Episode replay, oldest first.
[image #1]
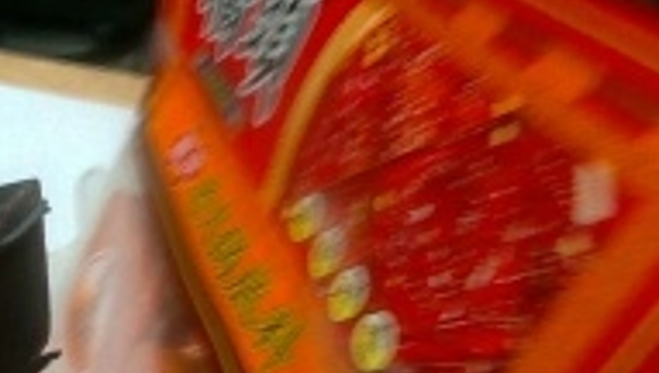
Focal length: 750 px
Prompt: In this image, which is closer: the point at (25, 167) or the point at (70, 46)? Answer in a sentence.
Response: The point at (25, 167) is closest.

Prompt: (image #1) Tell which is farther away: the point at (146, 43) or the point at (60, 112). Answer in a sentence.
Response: That's the point at (146, 43).

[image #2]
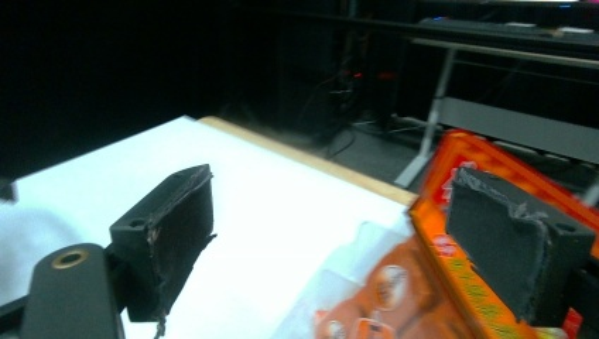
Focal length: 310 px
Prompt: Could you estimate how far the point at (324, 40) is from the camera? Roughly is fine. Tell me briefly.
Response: Somewhere near 1.51m.

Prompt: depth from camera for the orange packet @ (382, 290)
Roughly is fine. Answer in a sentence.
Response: I'd estimate 0.24m.

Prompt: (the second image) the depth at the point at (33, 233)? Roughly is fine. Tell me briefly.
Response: 0.43m.

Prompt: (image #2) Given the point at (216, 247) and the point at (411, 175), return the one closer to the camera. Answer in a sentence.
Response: That would be the point at (216, 247).

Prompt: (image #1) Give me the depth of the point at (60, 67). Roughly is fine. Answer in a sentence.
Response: It's roughly 0.55m from the lens.

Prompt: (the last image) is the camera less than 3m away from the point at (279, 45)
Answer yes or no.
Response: yes

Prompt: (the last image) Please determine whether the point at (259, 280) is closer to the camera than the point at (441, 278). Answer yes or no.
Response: no

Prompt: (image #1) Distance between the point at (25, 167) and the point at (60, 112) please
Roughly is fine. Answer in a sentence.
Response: It comes to 0.06m.

